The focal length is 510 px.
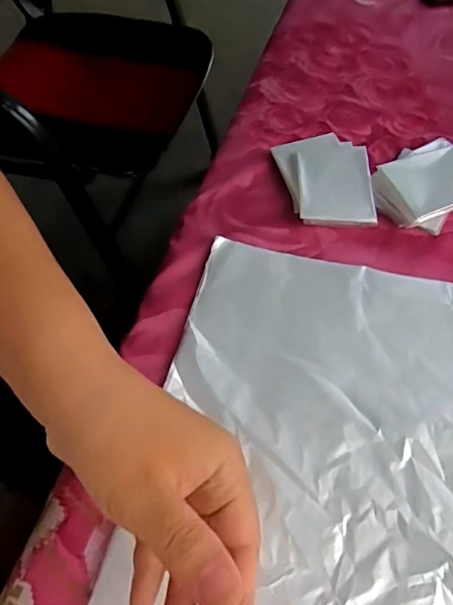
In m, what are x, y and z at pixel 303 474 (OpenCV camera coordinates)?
(0.047, 0.100, 0.317)

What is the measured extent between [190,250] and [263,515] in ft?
0.663

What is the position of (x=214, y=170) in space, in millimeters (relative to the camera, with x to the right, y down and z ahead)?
(-11, -127, 476)

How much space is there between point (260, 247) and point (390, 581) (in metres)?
0.236

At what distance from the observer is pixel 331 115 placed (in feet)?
1.623

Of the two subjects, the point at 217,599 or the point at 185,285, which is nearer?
the point at 217,599

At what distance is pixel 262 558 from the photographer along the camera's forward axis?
11.56 inches

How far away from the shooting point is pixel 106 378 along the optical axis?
21.9 cm

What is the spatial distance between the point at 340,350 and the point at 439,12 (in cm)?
48.3

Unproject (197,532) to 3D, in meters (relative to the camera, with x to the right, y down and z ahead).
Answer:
(-0.009, 0.078, 0.188)

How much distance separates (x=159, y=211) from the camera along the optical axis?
1308 millimetres

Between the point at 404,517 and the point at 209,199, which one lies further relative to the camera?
the point at 209,199

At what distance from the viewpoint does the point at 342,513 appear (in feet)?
1.001

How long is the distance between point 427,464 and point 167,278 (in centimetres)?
22.2

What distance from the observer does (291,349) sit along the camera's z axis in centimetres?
36.3

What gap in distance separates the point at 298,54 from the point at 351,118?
132 millimetres

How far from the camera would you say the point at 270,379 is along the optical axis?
35.1cm

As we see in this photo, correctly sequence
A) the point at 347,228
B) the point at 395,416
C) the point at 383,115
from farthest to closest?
the point at 383,115 → the point at 347,228 → the point at 395,416

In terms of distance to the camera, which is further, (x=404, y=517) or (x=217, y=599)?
(x=404, y=517)

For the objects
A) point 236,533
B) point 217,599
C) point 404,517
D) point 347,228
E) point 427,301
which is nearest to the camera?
point 217,599

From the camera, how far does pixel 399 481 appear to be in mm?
311

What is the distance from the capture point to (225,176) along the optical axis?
0.467m

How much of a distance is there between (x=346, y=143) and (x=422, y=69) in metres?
0.164
